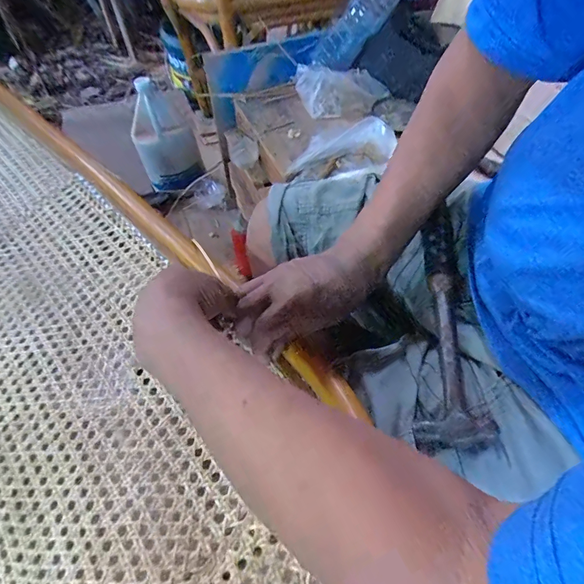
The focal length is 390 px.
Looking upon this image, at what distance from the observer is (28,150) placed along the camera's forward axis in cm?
59.3

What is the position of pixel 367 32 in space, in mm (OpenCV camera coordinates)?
(155, -534, 810)

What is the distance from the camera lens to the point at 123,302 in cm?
41.9

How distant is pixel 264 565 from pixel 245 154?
0.679 meters

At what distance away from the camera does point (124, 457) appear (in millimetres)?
333

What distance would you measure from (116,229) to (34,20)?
1.810 m

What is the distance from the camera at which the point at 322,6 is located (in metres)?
0.914

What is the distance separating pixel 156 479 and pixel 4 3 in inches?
77.21

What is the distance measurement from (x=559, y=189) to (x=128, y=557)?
0.390m

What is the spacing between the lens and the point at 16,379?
0.406 m

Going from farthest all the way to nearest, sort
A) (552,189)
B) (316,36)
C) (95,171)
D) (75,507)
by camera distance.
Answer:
(316,36) > (95,171) > (75,507) > (552,189)

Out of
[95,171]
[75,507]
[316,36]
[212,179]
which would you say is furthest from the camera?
[212,179]

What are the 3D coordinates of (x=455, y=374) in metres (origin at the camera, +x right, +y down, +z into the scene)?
(0.125, 0.063, 0.301)

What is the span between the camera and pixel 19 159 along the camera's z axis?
0.592 metres

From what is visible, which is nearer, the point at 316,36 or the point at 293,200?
the point at 293,200

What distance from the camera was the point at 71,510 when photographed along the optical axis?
32.2cm

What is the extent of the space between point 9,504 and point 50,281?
233mm

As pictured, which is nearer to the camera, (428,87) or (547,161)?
(547,161)

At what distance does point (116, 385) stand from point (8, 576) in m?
0.160

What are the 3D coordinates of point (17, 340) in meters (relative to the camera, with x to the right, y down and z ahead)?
(-0.301, 0.053, 0.432)

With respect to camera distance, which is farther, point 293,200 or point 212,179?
point 212,179

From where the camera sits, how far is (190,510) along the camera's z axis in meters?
0.293

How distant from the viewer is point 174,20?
1.229 m
